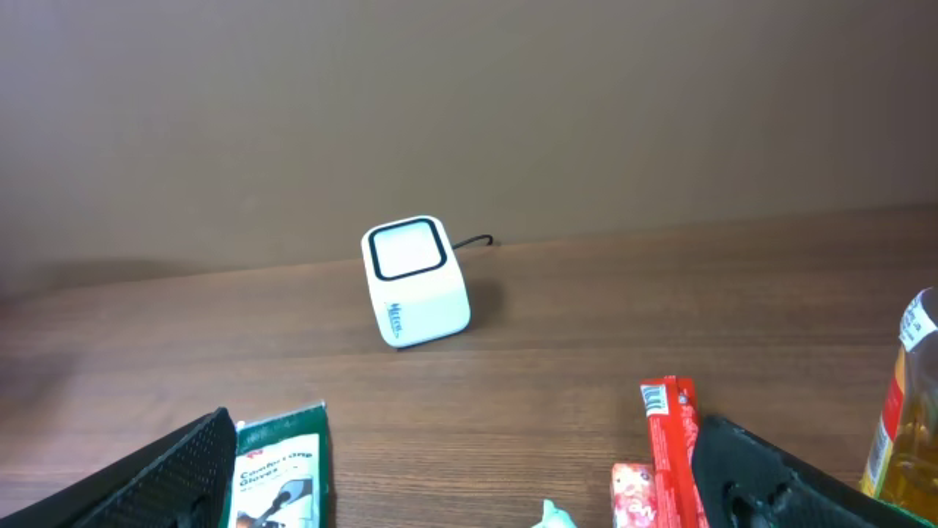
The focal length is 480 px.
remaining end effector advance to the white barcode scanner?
13.8 inches
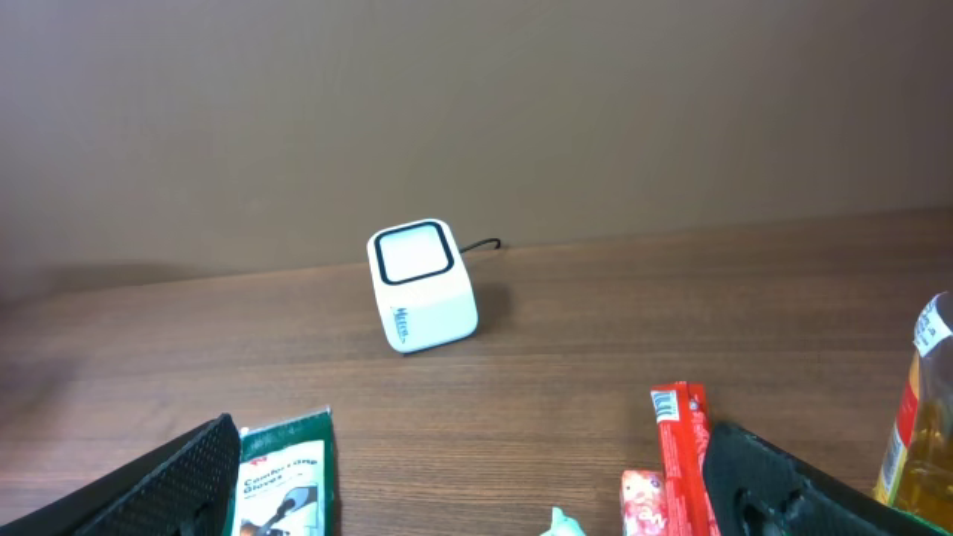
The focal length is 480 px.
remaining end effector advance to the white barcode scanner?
13.8 inches
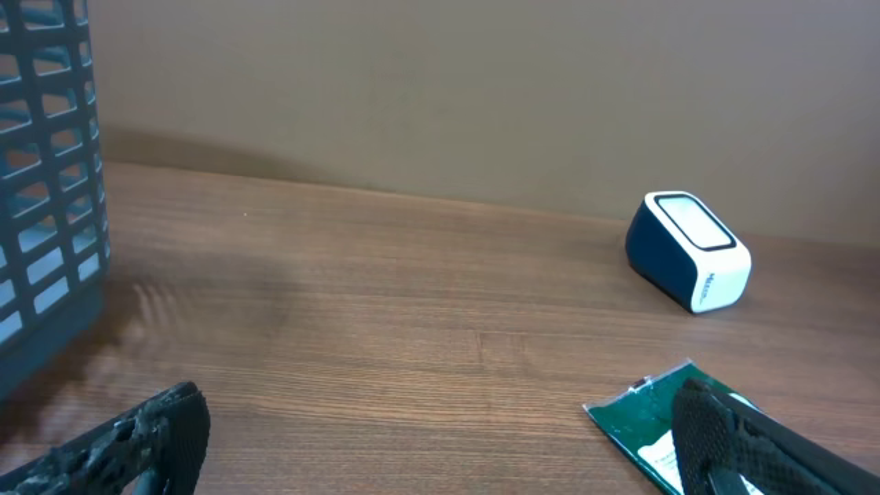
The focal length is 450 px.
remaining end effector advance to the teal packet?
6.7 inches
